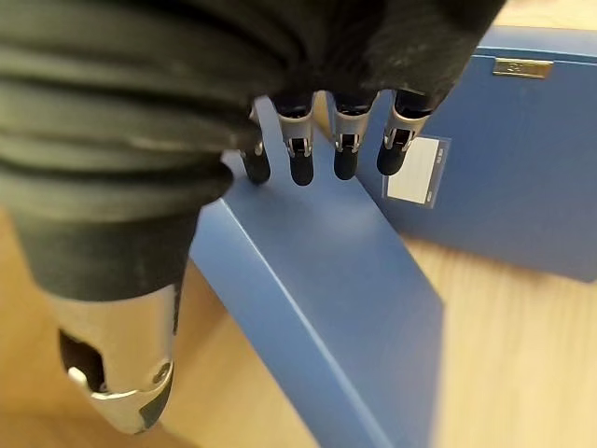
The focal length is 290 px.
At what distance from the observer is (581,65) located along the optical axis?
175 mm

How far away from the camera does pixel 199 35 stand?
0.041 m

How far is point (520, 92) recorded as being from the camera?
202mm

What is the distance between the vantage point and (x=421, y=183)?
0.991 feet

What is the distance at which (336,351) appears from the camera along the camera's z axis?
0.503 feet

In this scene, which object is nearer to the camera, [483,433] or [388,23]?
[388,23]

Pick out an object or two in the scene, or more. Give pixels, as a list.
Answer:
- blue folder [317,308]

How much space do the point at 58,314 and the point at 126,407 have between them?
3.8 centimetres

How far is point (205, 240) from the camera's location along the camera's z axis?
0.151 meters

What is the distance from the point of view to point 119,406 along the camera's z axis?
0.077m

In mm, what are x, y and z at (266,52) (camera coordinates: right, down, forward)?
(-3, -33, 53)

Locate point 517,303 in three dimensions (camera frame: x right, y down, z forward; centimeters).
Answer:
(29.0, 8.1, 36.6)

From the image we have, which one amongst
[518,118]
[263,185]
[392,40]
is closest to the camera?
[392,40]

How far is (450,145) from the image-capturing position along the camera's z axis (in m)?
0.257

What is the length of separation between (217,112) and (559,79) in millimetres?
246

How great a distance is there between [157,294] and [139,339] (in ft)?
0.042

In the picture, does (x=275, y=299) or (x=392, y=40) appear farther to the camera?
(x=275, y=299)

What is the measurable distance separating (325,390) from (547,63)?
24.2 centimetres
